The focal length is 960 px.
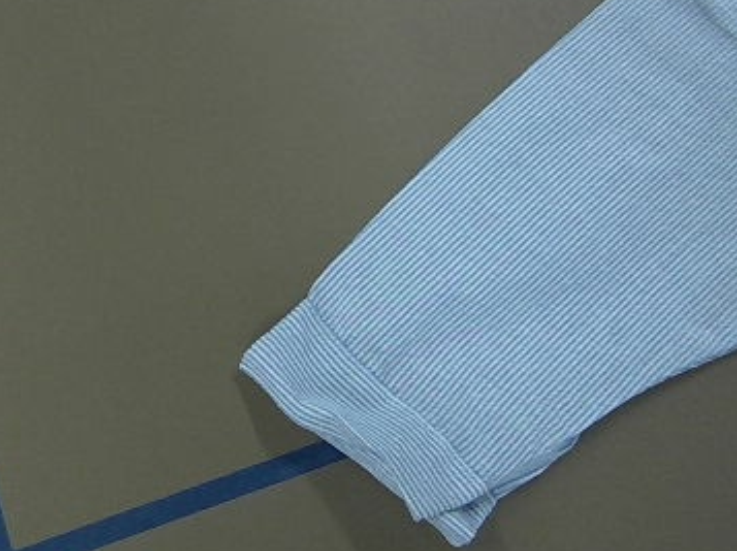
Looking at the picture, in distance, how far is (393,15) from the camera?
0.444m

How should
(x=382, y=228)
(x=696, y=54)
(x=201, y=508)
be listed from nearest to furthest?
(x=201, y=508) < (x=382, y=228) < (x=696, y=54)

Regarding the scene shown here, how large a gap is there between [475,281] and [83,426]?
0.176 meters

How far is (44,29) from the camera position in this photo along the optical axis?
0.412 metres

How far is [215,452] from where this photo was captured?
39.5cm

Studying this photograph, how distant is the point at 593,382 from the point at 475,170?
0.339 ft

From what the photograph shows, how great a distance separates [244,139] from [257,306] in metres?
0.075

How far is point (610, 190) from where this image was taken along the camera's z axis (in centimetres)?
44.4

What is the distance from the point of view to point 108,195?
40.5cm

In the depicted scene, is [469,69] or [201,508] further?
[469,69]

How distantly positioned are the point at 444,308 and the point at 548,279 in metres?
0.048

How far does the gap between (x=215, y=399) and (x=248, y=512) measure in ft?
0.154

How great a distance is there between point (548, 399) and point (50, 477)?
207 mm

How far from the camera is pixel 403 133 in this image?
1.426ft

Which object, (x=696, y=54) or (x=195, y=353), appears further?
(x=696, y=54)

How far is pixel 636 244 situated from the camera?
0.442 meters

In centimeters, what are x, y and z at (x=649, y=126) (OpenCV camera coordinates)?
(12.8, -6.9, 45.5)

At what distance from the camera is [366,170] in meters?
0.429

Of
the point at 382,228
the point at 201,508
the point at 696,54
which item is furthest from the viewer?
the point at 696,54

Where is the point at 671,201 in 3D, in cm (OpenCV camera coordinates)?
(13.5, -3.4, 45.0)

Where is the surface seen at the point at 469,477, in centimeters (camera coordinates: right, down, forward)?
(3.9, 8.0, 39.5)

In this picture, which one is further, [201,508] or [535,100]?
[535,100]

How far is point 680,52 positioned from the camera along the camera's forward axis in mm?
465
